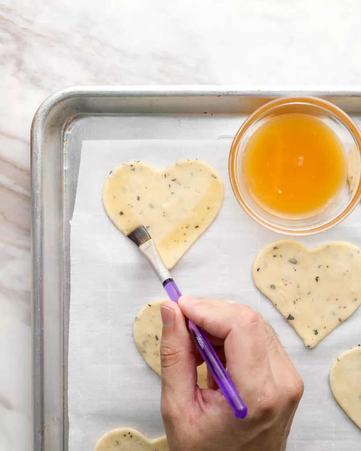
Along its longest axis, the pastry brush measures 14 cm.
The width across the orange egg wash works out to 7 cm.
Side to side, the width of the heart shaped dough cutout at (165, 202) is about 9 cm.
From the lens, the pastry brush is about 42 cm away.
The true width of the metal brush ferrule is 1 cm.
